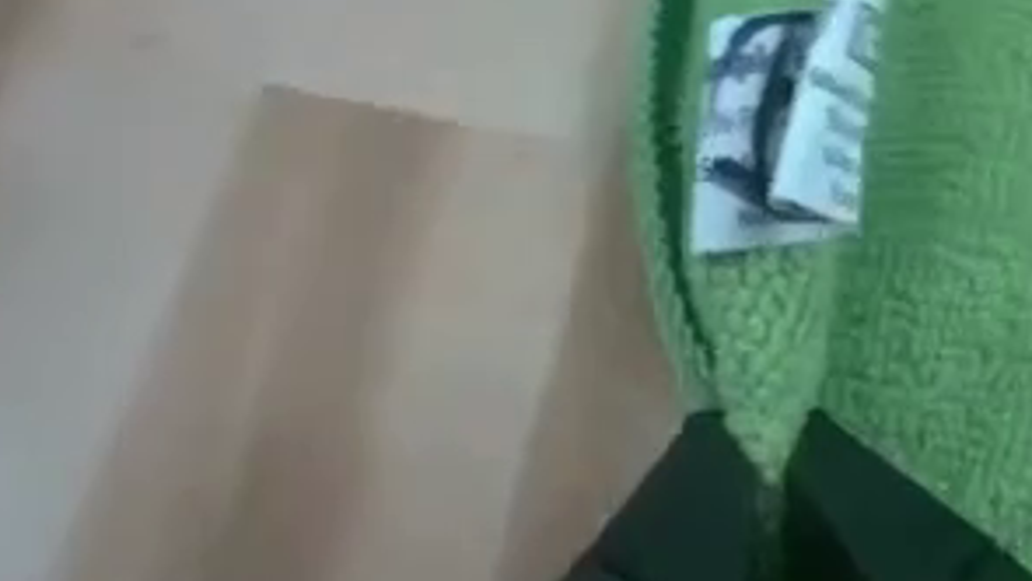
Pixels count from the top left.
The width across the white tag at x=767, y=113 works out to 17mm.
